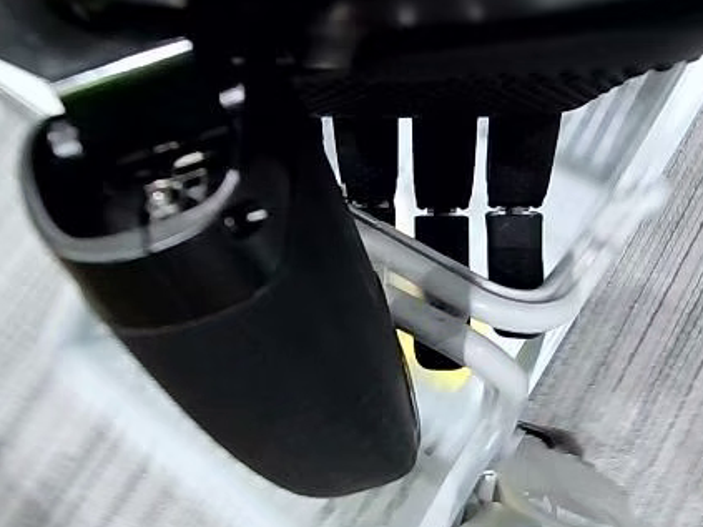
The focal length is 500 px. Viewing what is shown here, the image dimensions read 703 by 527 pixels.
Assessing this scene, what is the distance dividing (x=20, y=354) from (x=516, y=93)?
0.982 m

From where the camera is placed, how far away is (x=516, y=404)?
0.134 m

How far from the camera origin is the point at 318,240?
6.2 centimetres

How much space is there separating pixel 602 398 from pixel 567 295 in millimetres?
537

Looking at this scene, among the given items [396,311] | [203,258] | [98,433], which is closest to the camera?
[203,258]

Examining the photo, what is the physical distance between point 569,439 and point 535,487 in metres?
0.313

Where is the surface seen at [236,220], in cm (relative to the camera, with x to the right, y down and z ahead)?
(-1.2, -0.4, 5.4)

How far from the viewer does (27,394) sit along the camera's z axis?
2.743 ft

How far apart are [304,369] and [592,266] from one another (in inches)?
3.07

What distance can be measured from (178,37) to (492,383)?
101mm

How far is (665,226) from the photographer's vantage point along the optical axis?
23.32 inches

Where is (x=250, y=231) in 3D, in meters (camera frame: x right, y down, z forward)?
(-0.011, -0.003, 0.055)

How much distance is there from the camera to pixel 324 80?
5.6 centimetres

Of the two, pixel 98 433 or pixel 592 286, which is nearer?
pixel 592 286

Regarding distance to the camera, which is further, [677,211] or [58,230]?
[677,211]

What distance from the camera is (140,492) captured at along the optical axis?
722 millimetres

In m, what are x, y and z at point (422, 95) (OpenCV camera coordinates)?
(0.009, -0.021, 0.064)

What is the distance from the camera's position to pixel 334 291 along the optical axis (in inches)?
2.60

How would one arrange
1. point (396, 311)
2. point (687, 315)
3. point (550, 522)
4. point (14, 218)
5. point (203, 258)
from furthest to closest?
1. point (14, 218)
2. point (687, 315)
3. point (550, 522)
4. point (396, 311)
5. point (203, 258)

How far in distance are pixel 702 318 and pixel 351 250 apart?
63.7 centimetres

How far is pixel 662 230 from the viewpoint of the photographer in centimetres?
59.3

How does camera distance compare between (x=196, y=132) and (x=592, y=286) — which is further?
(x=592, y=286)

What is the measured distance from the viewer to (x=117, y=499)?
0.729 metres
